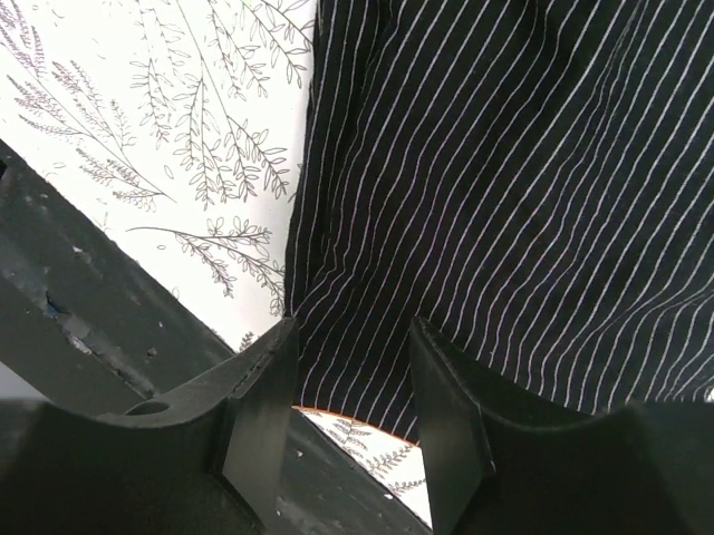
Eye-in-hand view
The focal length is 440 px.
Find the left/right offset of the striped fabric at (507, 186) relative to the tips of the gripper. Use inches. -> About 1.8 in to the right, I think.
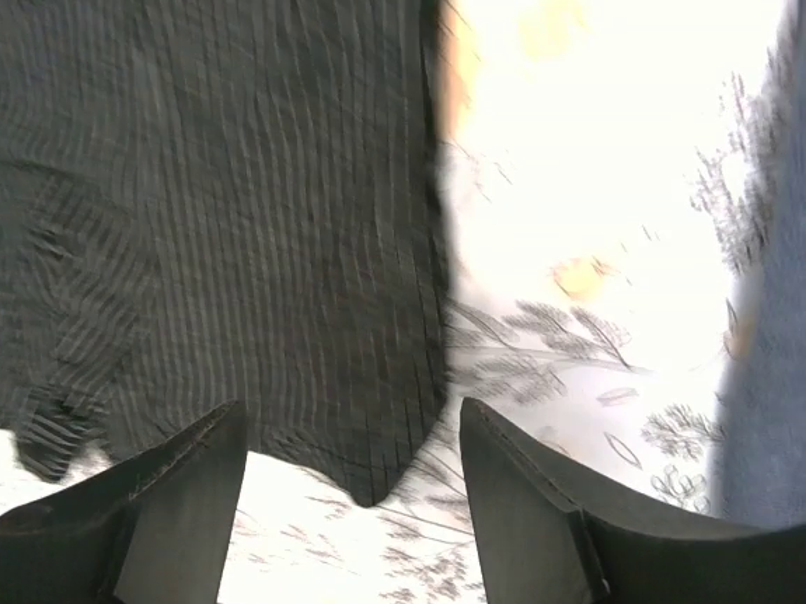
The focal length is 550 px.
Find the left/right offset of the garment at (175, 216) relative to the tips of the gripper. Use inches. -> About 2.6 in to the left, I think.
